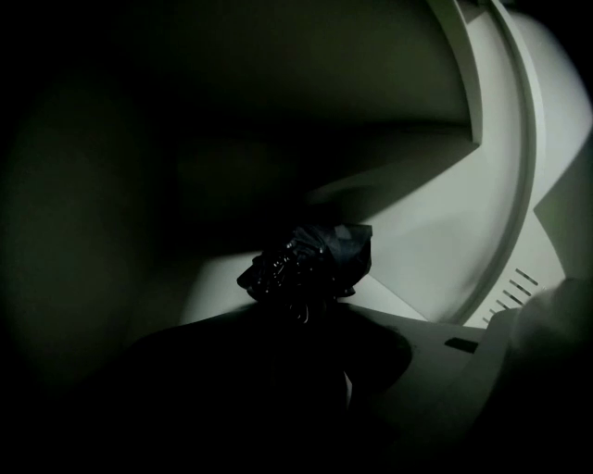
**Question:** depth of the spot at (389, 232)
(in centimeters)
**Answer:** 16.1 cm

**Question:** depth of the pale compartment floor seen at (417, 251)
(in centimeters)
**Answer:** 13.2 cm

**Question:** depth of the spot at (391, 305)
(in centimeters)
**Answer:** 14.2 cm

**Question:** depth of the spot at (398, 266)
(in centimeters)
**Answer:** 15.3 cm

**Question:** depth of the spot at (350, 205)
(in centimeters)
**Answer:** 21.2 cm

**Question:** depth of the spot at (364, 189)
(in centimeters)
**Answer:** 18.5 cm

